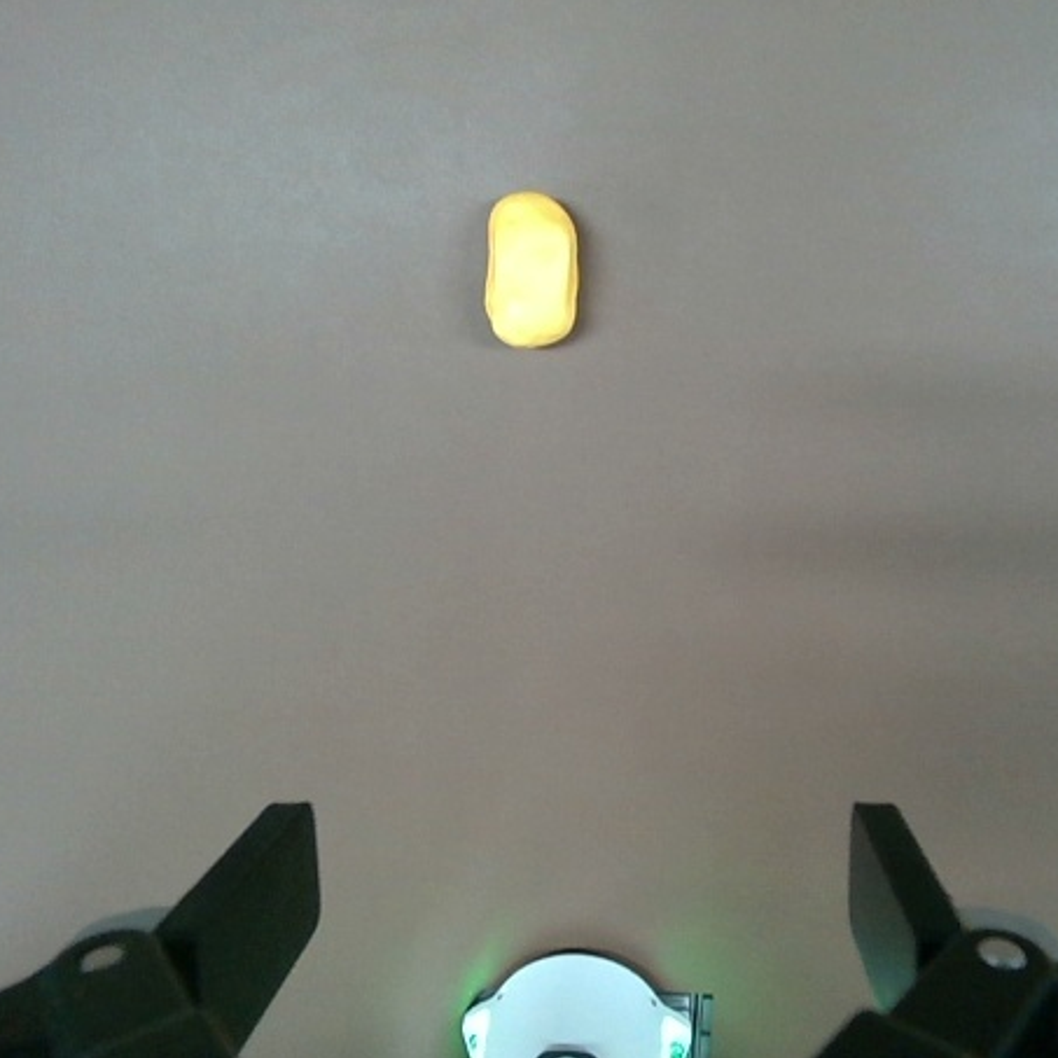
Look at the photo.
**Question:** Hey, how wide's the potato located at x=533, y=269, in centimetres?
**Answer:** 6 centimetres

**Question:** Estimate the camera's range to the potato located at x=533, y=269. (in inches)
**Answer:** 21 inches

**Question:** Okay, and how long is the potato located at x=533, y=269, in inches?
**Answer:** 4 inches

